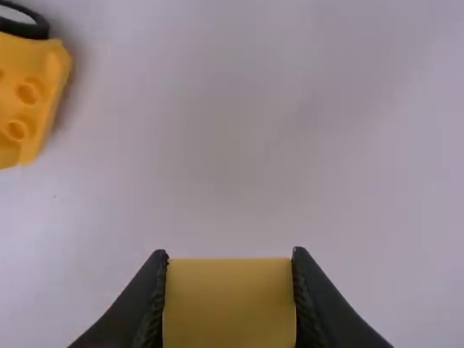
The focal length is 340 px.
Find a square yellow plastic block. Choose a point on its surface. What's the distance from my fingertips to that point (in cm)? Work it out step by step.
Where the fingertips would meet: pixel (232, 268), depth ≈ 9.5 cm
Square yellow plastic block: pixel (229, 302), depth ≈ 8.3 cm
Forward = object depth - fingertip depth = 8.3 - 9.5 = -1.2 cm
Right of the fingertips ≈ -0.1 cm
Down from the fingertips ≈ 0.4 cm
Distance = sqrt(forward^2 + right^2 + down^2) = sqrt((-1.2)^2 + (-0.1)^2 + 0.4^2) = 1.3 cm
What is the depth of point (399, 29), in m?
0.14
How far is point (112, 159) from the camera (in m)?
0.16
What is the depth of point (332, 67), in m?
0.14
